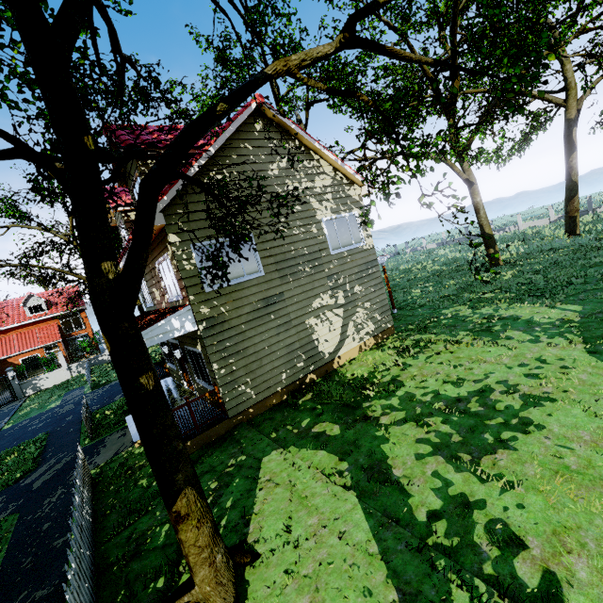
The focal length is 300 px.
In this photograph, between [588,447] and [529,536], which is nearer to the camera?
[529,536]

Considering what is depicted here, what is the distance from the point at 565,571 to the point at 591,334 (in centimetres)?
755

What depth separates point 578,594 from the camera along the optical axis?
3236 mm

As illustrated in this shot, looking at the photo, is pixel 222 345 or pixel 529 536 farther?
pixel 222 345

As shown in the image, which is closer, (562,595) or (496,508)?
(562,595)

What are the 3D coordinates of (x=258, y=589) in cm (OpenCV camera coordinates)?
(-60, 403, 422)

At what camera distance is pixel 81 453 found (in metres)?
8.37

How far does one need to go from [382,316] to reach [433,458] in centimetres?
767

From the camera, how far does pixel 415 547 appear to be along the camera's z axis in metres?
4.14

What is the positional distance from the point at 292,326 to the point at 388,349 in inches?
160

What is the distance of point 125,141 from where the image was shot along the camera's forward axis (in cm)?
797

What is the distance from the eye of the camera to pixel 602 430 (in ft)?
17.1

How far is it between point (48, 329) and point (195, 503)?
42.3 metres

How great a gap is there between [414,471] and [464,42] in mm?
22495

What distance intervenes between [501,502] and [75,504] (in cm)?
758

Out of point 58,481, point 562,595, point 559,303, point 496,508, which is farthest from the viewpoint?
point 559,303

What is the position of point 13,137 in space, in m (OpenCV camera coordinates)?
(-3.95, -2.26, 4.14)

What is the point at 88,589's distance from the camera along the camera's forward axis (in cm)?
480

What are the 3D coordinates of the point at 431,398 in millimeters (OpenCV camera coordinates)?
(3297, 2440, 7617)

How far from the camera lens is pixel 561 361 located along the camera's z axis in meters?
7.59

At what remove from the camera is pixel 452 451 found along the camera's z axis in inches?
224

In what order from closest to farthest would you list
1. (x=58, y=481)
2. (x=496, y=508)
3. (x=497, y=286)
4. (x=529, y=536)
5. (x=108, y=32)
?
(x=529, y=536) → (x=496, y=508) → (x=108, y=32) → (x=58, y=481) → (x=497, y=286)

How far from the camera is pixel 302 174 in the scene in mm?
10867
